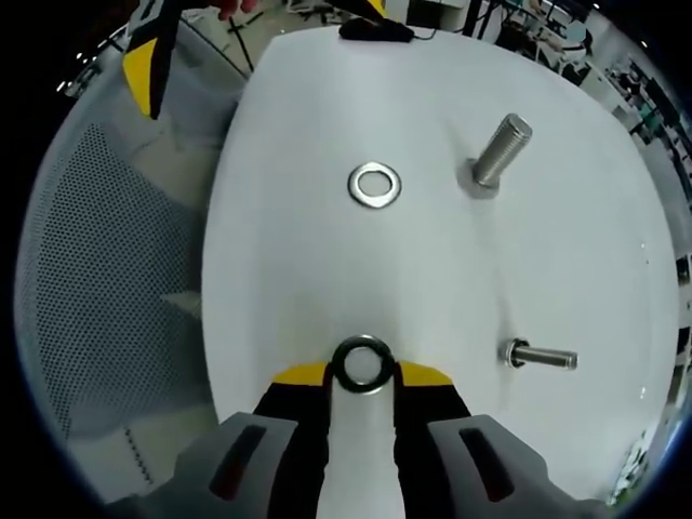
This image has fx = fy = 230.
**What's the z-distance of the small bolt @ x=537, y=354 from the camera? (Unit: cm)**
8.9 cm.

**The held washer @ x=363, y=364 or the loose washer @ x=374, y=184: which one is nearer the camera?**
The held washer.

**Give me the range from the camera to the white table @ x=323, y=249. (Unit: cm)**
14.1 cm.

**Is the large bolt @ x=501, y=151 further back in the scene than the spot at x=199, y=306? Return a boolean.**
False

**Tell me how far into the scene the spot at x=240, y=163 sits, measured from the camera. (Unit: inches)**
6.3 in.

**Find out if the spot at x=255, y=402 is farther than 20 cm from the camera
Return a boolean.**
False

